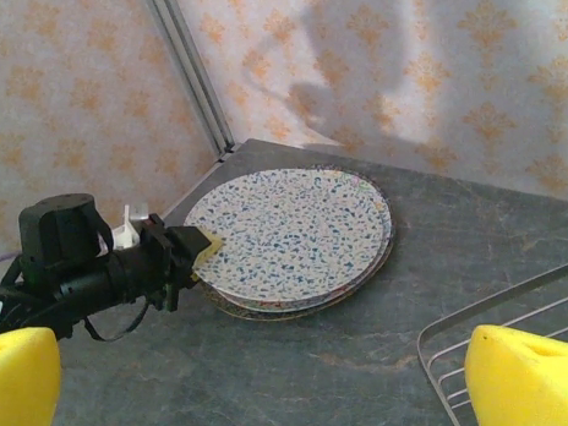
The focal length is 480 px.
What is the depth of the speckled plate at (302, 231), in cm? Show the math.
Real size ~ 22.2 cm
Edges: (216, 255), (389, 217)
Size in pixels = sqrt((389 - 216)**2 + (255 - 217)**2) = 177 px
Depth = focal length * real size / size in pixels = 480 * 22.2 / 177 = 60.2 cm
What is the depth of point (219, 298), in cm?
58.4
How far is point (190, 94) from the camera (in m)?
0.875
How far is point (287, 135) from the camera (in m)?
0.828
